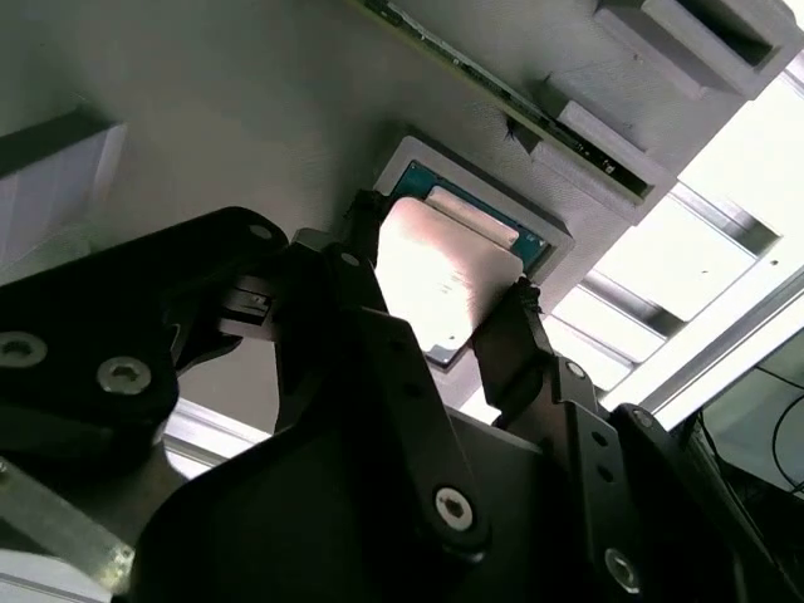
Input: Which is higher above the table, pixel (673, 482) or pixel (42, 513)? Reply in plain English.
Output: Pixel (42, 513) is higher.
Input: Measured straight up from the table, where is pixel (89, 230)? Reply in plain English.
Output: Its height is 0 millimeters.
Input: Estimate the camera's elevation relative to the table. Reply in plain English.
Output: It's 142 millimeters up.
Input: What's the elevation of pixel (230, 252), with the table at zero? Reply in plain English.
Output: Its height is 57 millimeters.
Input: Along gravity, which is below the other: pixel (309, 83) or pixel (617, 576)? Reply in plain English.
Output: It's pixel (309, 83).
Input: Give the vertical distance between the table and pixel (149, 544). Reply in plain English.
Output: Its height is 112 millimeters.
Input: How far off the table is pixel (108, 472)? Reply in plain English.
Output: It's 103 millimeters up.
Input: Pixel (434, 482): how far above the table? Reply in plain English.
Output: It's 100 millimeters up.
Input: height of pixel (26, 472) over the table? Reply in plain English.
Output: Its height is 106 millimeters.
